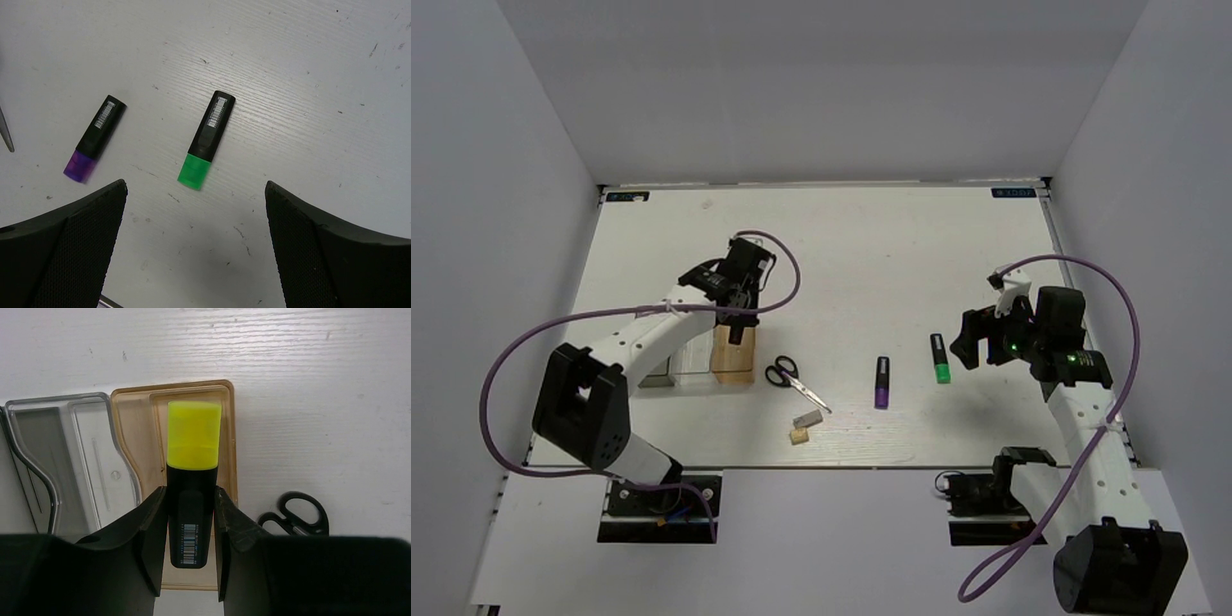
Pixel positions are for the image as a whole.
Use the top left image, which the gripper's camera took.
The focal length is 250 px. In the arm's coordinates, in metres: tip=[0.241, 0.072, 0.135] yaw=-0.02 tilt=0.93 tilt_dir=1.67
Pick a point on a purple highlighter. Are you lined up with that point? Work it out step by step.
Purple highlighter: at (95, 139)
Going straight down, the gripper lands at: (218, 177)
Gap right in the image ~ -0.137 m
Gap up in the image ~ 0.041 m
Image right, in the arm's axes = (cos(yaw), sin(yaw)) = (cos(-0.02), sin(-0.02)) = (1.000, -0.020)
Image up, in the arm's axes = (-sin(yaw), cos(yaw)) = (0.020, 1.000)
Move = gap right * image right + gap up * image up = -0.137 * (1.000, -0.020) + 0.041 * (0.020, 1.000) = (-0.136, 0.044) m
New position = tip + move = (0.241, 0.072) + (-0.136, 0.044) = (0.105, 0.116) m
Length of the move = sqrt((-0.136)**2 + 0.044**2) = 0.143 m
Lined up (within 0.02 m)? 0.143 >= 0.02, so no
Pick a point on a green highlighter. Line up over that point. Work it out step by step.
Green highlighter: at (207, 140)
Going straight down, the gripper lands at: (218, 177)
Gap right in the image ~ -0.011 m
Gap up in the image ~ 0.039 m
Image right, in the arm's axes = (cos(yaw), sin(yaw)) = (cos(-0.02), sin(-0.02)) = (1.000, -0.020)
Image up, in the arm's axes = (-sin(yaw), cos(yaw)) = (0.020, 1.000)
Move = gap right * image right + gap up * image up = -0.011 * (1.000, -0.020) + 0.039 * (0.020, 1.000) = (-0.010, 0.039) m
New position = tip + move = (0.241, 0.072) + (-0.010, 0.039) = (0.231, 0.111) m
Length of the move = sqrt((-0.010)**2 + 0.039**2) = 0.040 m
Lined up already (within 0.02 m)? 0.040 >= 0.02, so no
